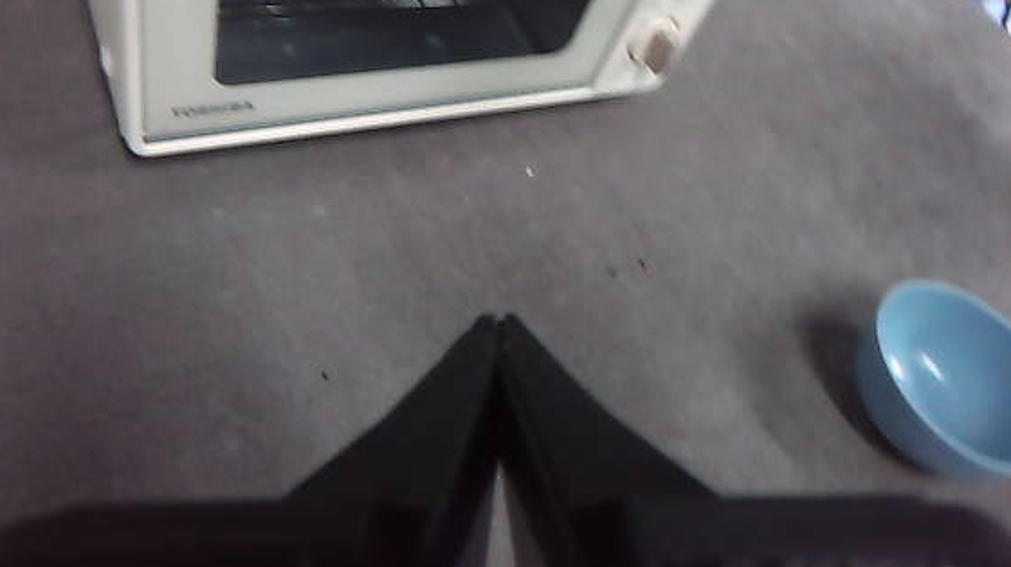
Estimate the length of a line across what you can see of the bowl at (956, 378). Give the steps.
True span ≈ 11.6 cm
Edges: (957, 288), (957, 476)
Apparent span = 476 − 288 = 188 px
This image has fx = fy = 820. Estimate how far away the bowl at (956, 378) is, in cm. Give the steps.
Depth = focal length × true span / apparent span = 820 × 11.6 / 188 = 50.6 cm
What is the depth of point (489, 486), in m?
0.115
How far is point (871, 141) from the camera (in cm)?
68.1
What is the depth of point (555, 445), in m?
0.088
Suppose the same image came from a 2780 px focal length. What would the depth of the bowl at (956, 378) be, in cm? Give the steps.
Depth = focal length × true span / apparent span = 2780 × 11.6 / 188 = 171.5 cm
